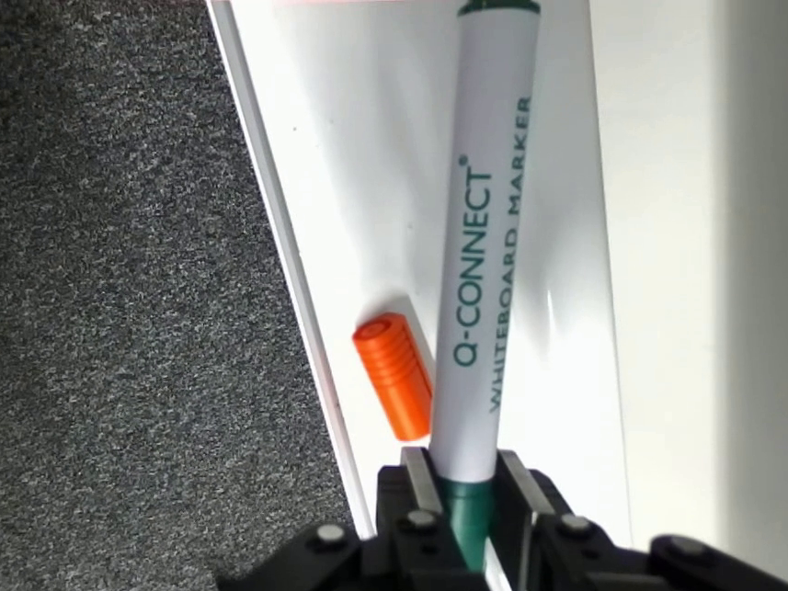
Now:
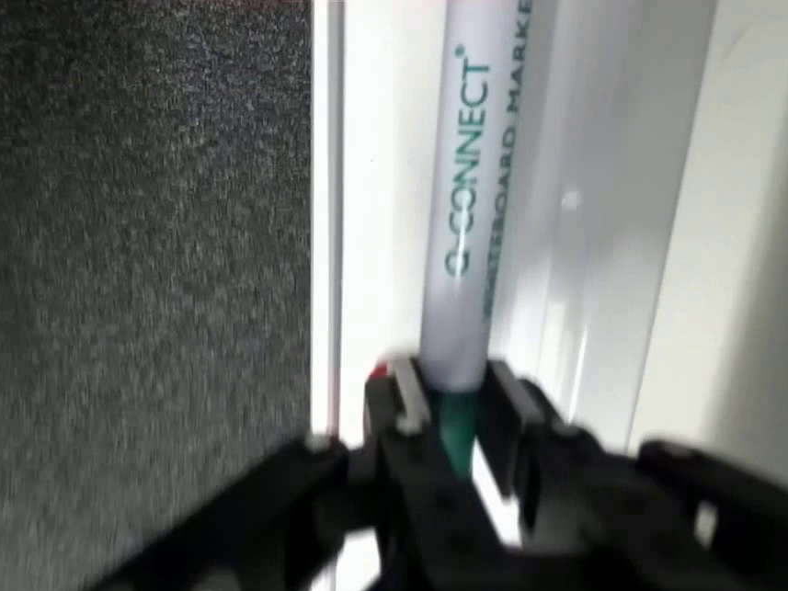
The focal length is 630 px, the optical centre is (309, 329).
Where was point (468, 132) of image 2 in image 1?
moved
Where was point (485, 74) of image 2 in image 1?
moved
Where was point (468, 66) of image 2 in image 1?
moved
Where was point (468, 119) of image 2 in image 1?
moved
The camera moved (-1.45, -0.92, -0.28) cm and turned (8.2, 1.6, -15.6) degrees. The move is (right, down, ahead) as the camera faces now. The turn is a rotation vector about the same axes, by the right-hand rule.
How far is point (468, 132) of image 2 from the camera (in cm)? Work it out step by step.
In image 1: it moved, so can't triangulate
Estimated depth ≈ 13.6 cm
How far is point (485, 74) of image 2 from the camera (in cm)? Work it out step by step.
In image 1: it moved, so can't triangulate
Estimated depth ≈ 13.2 cm
